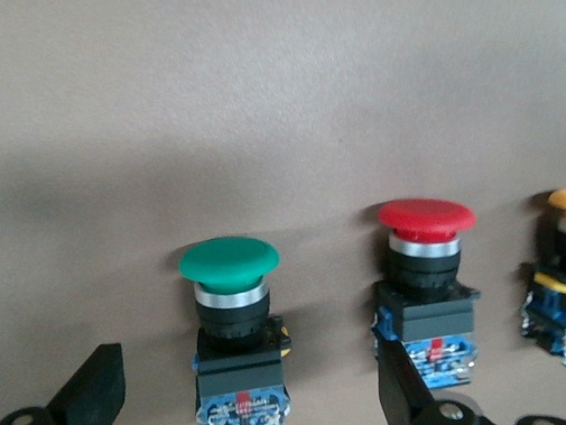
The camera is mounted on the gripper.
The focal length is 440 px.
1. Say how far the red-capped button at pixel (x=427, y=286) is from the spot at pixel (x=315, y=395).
~7.6 cm
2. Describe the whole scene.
Three push buttons with green, red and yellow-orange caps are spaced out on a plain beige surface, with the last one cut off by the right edge. Each has a black body with blue parts at its base. Black gripper parts show along the bottom of the view.
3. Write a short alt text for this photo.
Mushroom-style push buttons with coloured caps lie on a plain beige surface near a robot gripper.
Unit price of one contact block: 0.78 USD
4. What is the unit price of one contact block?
0.78 USD
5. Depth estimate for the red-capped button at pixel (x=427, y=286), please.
~17.6 cm
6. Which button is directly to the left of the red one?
The green button
